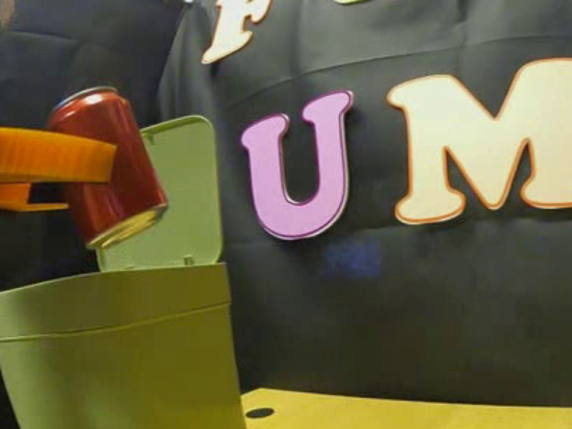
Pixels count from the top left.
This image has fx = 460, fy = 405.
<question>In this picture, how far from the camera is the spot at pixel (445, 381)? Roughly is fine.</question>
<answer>Around 70 cm.</answer>
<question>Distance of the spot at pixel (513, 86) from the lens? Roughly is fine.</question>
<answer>Close to 69 cm.</answer>
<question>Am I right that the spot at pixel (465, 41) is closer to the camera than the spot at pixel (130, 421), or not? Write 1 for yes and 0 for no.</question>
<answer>0</answer>
